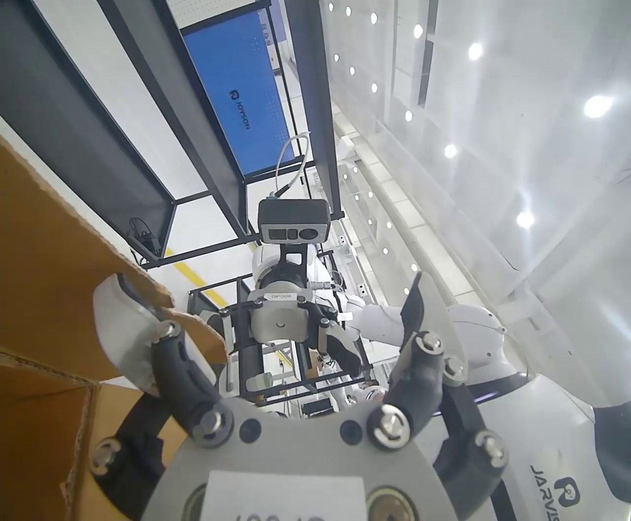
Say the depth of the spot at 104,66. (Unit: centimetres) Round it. The depth is 154 centimetres.
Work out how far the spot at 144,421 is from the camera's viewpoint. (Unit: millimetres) The camera is 80 millimetres from the spot at 144,421.
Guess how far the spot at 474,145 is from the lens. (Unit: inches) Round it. The depth is 142 inches.
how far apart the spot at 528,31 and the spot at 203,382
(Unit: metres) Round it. Best guess: 4.43 metres.
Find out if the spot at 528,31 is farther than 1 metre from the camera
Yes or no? Yes
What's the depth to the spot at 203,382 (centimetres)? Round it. The camera is 7 centimetres from the spot at 203,382.
